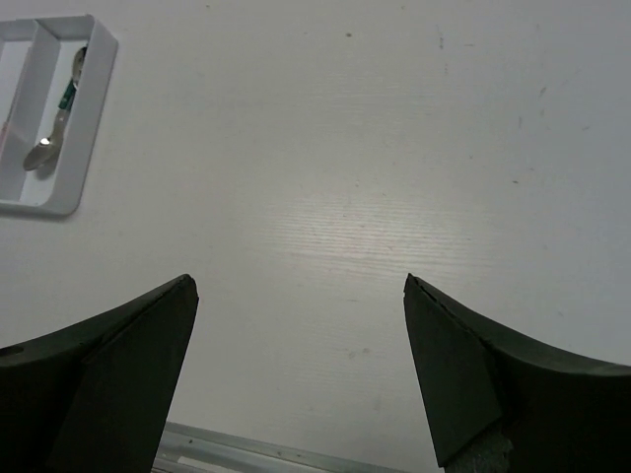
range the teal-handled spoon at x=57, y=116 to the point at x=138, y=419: 561 millimeters
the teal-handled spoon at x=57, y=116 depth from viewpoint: 520 millimeters
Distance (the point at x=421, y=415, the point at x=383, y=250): 168 millimeters
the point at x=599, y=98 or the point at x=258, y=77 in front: The point at x=599, y=98
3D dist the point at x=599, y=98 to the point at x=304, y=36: 344 millimeters
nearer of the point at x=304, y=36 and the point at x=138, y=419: The point at x=138, y=419
